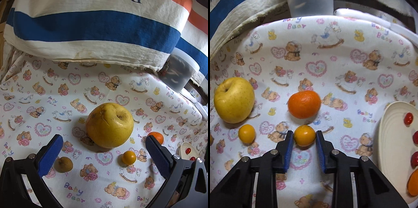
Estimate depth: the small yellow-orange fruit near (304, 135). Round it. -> 11 centimetres
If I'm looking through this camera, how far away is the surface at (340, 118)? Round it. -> 16 centimetres
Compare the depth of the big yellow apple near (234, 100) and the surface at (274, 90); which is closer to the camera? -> the big yellow apple near (234, 100)
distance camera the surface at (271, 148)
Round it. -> 12 centimetres
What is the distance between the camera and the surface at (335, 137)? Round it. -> 13 centimetres
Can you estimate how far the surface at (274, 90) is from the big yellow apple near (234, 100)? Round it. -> 9 centimetres
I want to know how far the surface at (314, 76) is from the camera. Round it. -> 17 centimetres
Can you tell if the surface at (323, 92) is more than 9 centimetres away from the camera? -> yes
